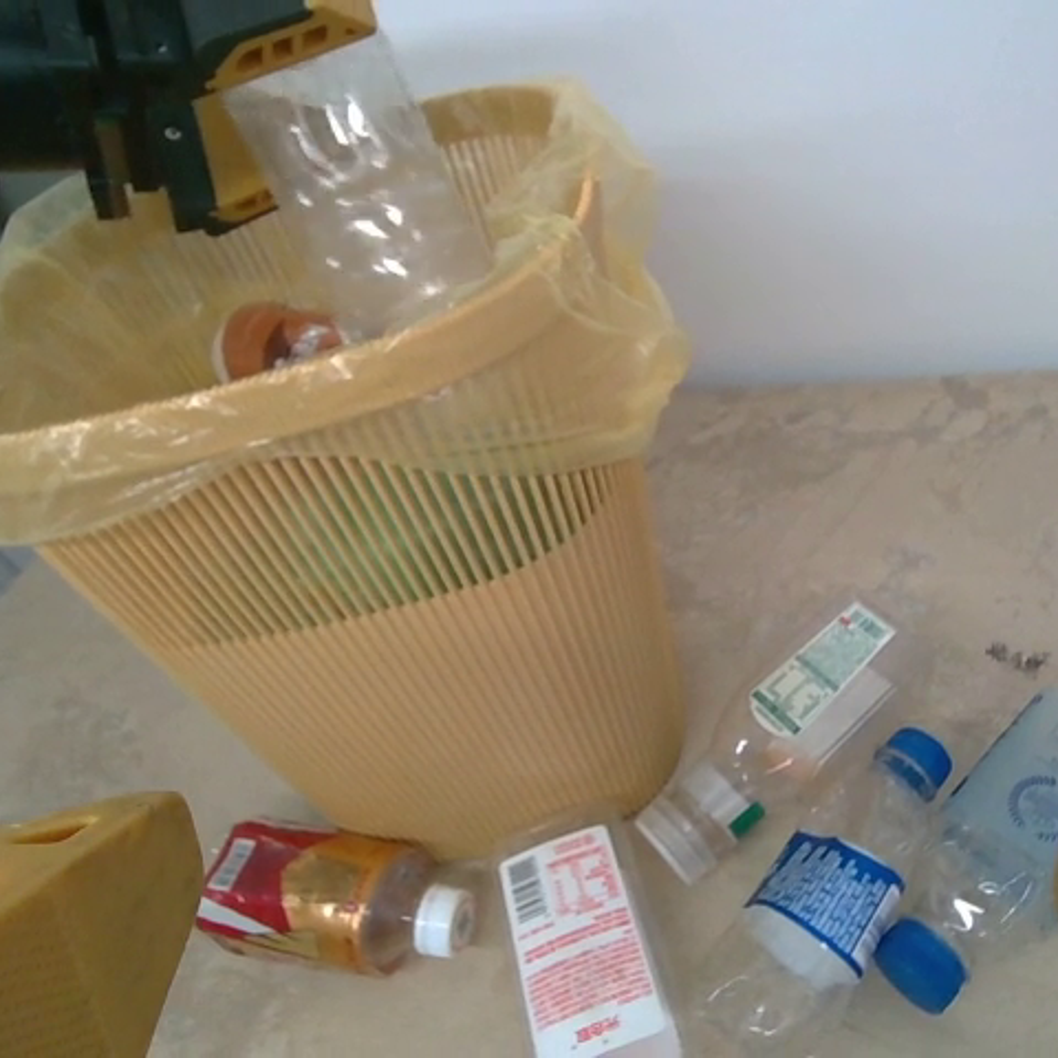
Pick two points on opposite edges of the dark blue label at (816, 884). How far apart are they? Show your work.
Real size ≈ 5.1 cm
Edges: (776, 858), (885, 929)
Size in the image = sqrt((885 - 776)^2 + (929 - 858)^2) = 130 px
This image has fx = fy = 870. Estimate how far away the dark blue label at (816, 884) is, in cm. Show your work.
Depth = focal length * real size / size in the image = 870 * 5.1 / 130 = 34.1 cm
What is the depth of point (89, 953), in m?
0.08
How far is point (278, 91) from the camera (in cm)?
29.4
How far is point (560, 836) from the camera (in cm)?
40.6
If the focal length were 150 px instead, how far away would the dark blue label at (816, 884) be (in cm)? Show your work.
Depth = focal length * real size / size in the image = 150 * 5.1 / 130 = 5.9 cm
